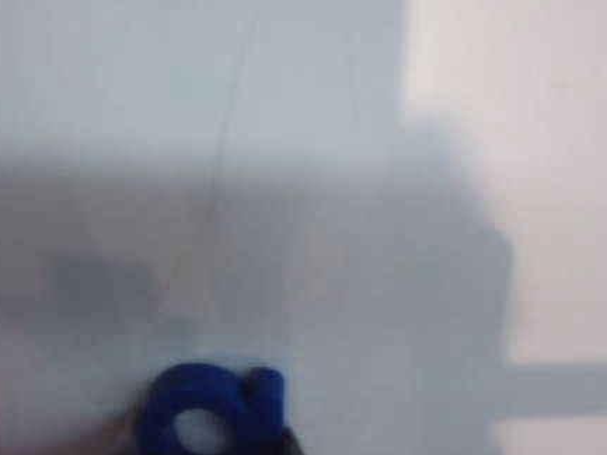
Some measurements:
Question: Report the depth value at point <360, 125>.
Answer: Maybe 0.089 m.

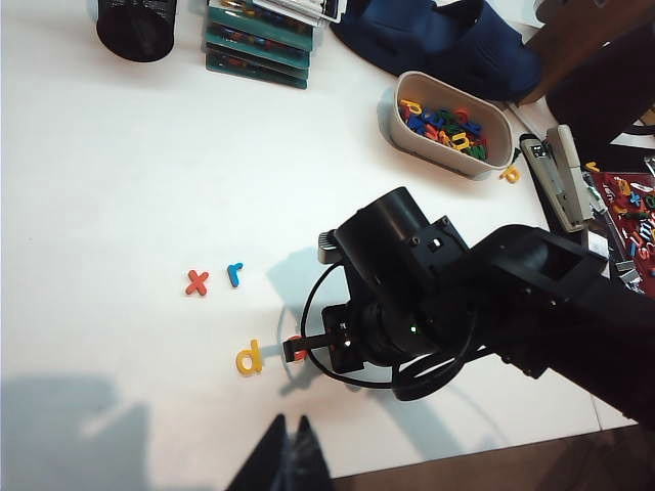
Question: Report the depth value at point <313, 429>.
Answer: Maybe 0.455 m.

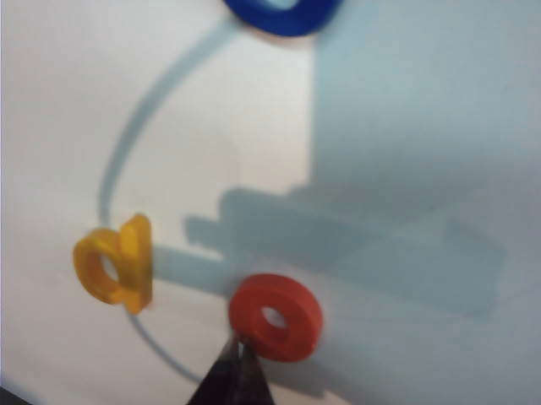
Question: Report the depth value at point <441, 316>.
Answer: Maybe 0.087 m.

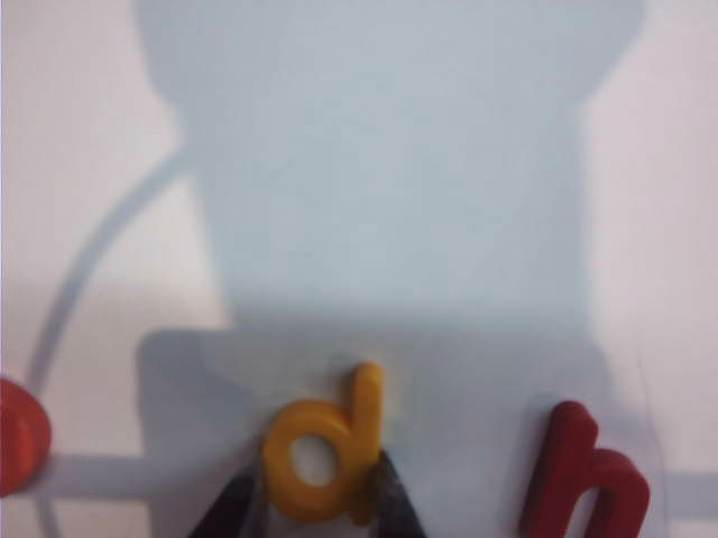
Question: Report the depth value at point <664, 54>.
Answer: Maybe 0.082 m.

